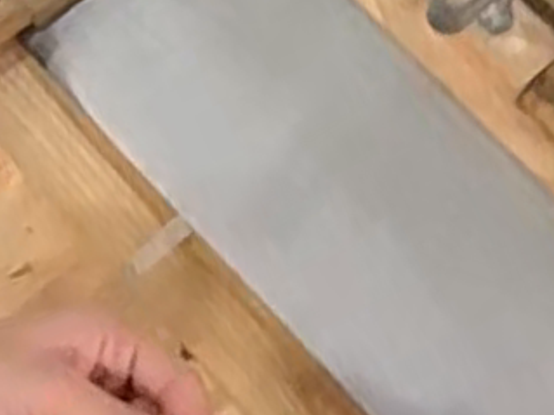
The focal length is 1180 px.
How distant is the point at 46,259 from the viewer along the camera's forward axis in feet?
2.23

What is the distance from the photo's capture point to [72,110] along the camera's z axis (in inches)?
25.68

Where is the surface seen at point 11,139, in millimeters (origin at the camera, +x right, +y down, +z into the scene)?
(-143, -37, 652)

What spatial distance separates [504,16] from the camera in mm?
562

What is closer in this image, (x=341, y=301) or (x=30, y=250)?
(x=341, y=301)

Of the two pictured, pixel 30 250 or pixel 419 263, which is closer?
pixel 419 263

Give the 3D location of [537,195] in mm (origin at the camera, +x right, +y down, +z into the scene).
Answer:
(137, -6, 611)

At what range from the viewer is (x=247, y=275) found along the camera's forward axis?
0.62 meters

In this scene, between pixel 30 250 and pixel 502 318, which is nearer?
pixel 502 318

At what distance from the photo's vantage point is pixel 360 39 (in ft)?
2.06

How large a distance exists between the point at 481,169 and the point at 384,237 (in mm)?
62

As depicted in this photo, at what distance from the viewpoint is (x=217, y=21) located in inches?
25.63

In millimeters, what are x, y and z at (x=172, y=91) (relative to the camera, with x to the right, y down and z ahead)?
(-56, -64, 650)

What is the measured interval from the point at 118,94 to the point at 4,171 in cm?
8.9

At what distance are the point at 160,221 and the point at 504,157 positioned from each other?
186mm

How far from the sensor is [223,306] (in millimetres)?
628

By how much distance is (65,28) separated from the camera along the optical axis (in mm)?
667

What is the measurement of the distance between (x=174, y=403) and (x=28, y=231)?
0.23 m

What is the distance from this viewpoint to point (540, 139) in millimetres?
570

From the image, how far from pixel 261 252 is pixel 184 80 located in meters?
0.10

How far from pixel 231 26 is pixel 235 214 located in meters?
0.10
